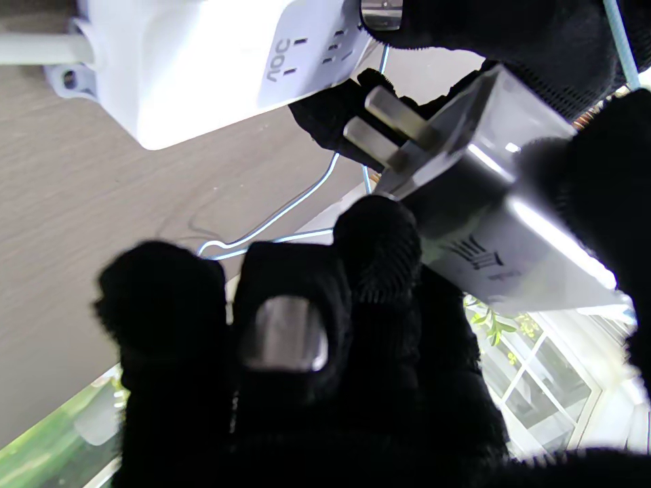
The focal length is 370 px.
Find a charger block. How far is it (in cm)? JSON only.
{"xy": [205, 62], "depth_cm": 10.7}
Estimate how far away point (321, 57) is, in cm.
15.1
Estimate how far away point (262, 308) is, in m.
0.063
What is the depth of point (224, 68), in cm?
11.4
